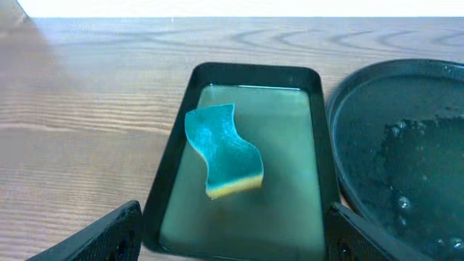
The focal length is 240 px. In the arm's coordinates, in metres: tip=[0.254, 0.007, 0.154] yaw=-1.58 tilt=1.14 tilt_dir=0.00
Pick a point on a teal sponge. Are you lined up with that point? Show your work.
Teal sponge: at (220, 148)
Going straight down, the gripper lands: below the image
Gap right in the image ≈ -0.016 m
Gap up in the image ≈ 0.124 m
Image right, in the arm's axes = (cos(yaw), sin(yaw)) = (cos(-1.58), sin(-1.58)) = (-0.009, -1.000)
Image up, in the arm's axes = (-sin(yaw), cos(yaw)) = (1.000, -0.009)
Move = gap right * image right + gap up * image up = -0.016 * (-0.009, -1.000) + 0.124 * (1.000, -0.009) = (0.124, 0.015) m
Goal = tip + move = (0.254, 0.007) + (0.124, 0.015) = (0.378, 0.022) m
Length of the move = sqrt(0.124^2 + 0.015^2) = 0.125 m
Lined up (within 0.02 m)? 0.125 >= 0.02, so no
